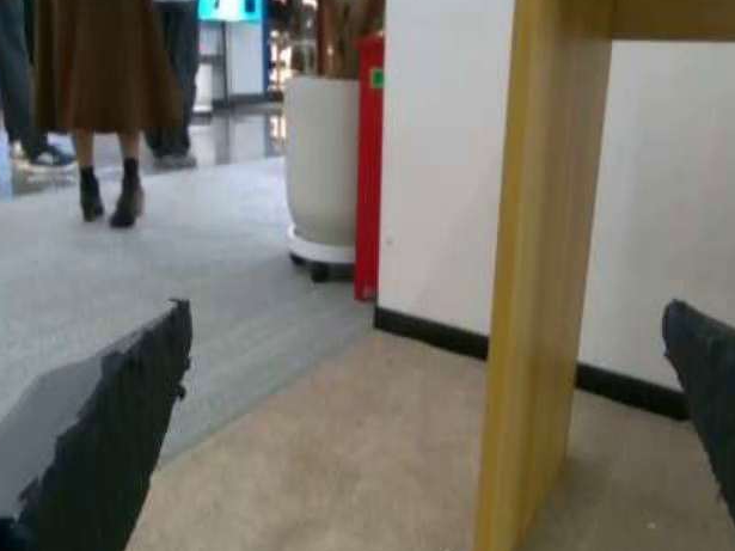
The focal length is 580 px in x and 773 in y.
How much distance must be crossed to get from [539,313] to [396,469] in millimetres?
364

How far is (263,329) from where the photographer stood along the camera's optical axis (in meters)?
1.509

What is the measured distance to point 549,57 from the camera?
0.649 meters

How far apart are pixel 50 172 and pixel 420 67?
105.53 inches

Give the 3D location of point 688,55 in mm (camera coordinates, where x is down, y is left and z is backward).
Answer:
(-306, -597, -1075)

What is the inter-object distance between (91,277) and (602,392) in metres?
1.486

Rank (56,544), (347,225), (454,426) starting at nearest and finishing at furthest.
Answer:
1. (56,544)
2. (454,426)
3. (347,225)

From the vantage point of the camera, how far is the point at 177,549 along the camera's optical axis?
2.643 feet

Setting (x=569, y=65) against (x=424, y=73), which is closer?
(x=569, y=65)

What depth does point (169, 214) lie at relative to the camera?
2.575m

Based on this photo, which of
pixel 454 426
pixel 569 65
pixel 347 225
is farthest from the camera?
pixel 347 225

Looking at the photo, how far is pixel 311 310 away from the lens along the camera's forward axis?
1.641 m

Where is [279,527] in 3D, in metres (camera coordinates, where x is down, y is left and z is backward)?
(0.283, 0.132, -0.849)

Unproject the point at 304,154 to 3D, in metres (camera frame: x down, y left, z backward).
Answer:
(-0.273, 0.193, -1.800)

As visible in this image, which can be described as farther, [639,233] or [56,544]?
[639,233]

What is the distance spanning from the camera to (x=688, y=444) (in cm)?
106.9

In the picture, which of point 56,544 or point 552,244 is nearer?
point 56,544

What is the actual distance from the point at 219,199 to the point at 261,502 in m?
2.168

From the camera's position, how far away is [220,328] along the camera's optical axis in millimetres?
1514

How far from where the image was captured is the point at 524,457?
79.1 cm

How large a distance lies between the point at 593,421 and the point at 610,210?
0.324 metres

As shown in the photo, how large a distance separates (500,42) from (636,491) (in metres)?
0.739

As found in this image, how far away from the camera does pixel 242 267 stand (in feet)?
6.474
